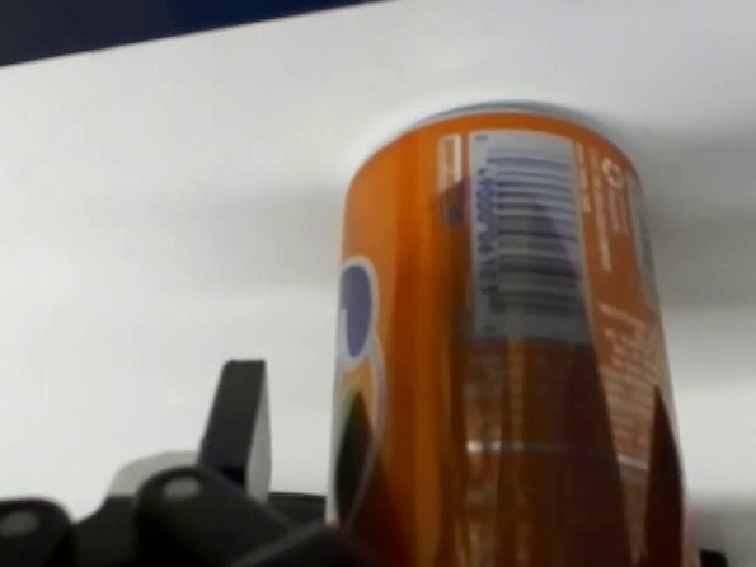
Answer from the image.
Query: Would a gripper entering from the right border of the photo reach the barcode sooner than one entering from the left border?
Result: yes
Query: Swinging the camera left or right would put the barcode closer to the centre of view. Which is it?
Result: right
